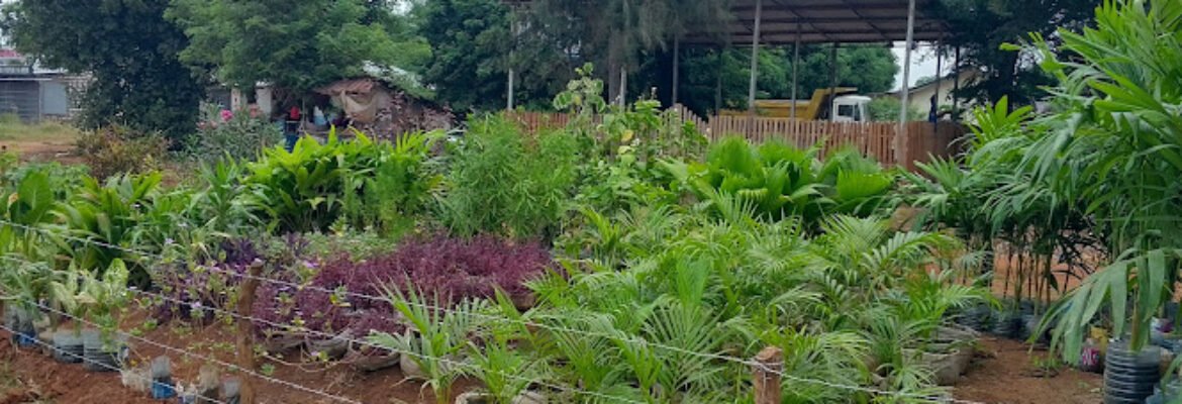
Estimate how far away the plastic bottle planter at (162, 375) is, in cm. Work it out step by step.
Edge pixels: (158, 356), (163, 400)
Physical size ≈ 19.0 cm
Apparent size = √((163 - 158)² + (400 - 356)²) = 44 px
Focal length ≈ 1050 px
Distance from the camera = focal length · physical size / apparent size = 1050 · 19.0 / 44 = 453.4 cm
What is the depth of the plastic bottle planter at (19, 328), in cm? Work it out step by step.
Edge pixels: (16, 306), (25, 346)
Physical size ≈ 21.9 cm
Apparent size = √((25 - 16)² + (346 - 306)²) = 41 px
Distance from the camera = focal length · physical size / apparent size = 1050 · 21.9 / 41 = 560.9 cm
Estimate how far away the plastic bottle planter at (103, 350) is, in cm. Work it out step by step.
Edge pixels: (83, 348), (125, 348)
Physical size ≈ 20.6 cm
Apparent size = 125 - 83 = 42 px
Distance from the camera = focal length · physical size / apparent size = 1050 · 20.6 / 42 = 515.0 cm
